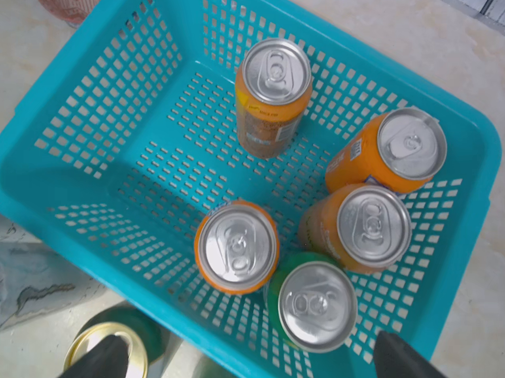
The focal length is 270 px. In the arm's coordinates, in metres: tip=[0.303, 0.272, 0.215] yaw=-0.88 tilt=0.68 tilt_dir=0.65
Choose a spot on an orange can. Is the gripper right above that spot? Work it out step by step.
Orange can: pixel (237, 235)
Where the gripper would land: (249, 294)
Offset right in the picture ≈ -0.009 m
Offset up in the picture ≈ 0.037 m
Picture right, in the arm's axes = (cos(yaw), sin(yaw)) = (cos(-0.88), sin(-0.88)) = (0.637, -0.771)
Picture up, in the arm's axes = (-sin(yaw), cos(yaw)) = (0.771, 0.637)
Move = offset right × picture right + offset up × picture up = -0.009 × (0.637, -0.771) + 0.037 × (0.771, 0.637) = (0.023, 0.031) m
Goal = tip + move = (0.303, 0.272) + (0.023, 0.031) = (0.326, 0.303) m
Distance to move = √(0.023² + 0.031²) = 0.039 m
Lined up (within 0.02 m)? 0.039 ≥ 0.02, so no
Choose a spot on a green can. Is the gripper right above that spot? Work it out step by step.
Green can: pixel (311, 298)
Where the gripper would land: (249, 294)
Offset right in the picture ≈ 0.042 m
Offset up in the picture ≈ -0.001 m
Picture right, in the arm's axes = (cos(yaw), sin(yaw)) = (cos(-0.88), sin(-0.88)) = (0.637, -0.771)
Picture up, in the arm's axes = (-sin(yaw), cos(yaw)) = (0.771, 0.637)
Move = offset right × picture right + offset up × picture up = 0.042 × (0.637, -0.771) + (-0.001) × (0.771, 0.637) = (0.026, -0.033) m
Goal = tip + move = (0.303, 0.272) + (0.026, -0.033) = (0.329, 0.239) m
Distance to move = √(0.026² + (-0.033)²) = 0.042 m
Lined up (within 0.02 m)? 0.042 ≥ 0.02, so no
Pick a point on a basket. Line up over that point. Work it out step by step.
Basket: pixel (116, 156)
Where the gripper would land: (249, 294)
Offset right in the picture ≈ -0.146 m
Offset up in the picture ≈ 0.119 m
Picture right, in the arm's axes = (cos(yaw), sin(yaw)) = (cos(-0.88), sin(-0.88)) = (0.637, -0.771)
Picture up, in the arm's axes = (-sin(yaw), cos(yaw)) = (0.771, 0.637)
Move = offset right × picture right + offset up × picture up = -0.146 × (0.637, -0.771) + 0.119 × (0.771, 0.637) = (-0.001, 0.188) m
Goal = tip + move = (0.303, 0.272) + (-0.001, 0.188) = (0.302, 0.460) m
Distance to move = √((-0.001)² + 0.188²) = 0.188 m
Lined up to begin with (within 0.02 m)? 0.188 ≥ 0.02, so no
